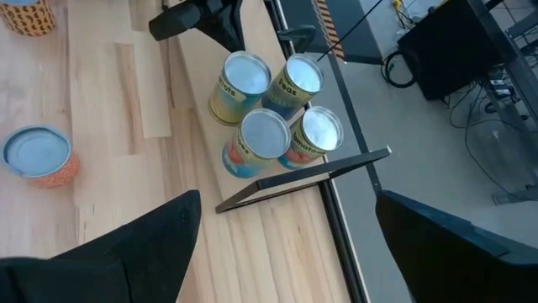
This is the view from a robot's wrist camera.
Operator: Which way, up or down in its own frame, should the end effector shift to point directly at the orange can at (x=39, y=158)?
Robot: Move down.
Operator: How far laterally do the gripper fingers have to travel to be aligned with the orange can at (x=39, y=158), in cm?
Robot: It comes to 27.9 cm left.
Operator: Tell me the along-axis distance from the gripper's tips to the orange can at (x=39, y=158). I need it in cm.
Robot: 19.9 cm or so.
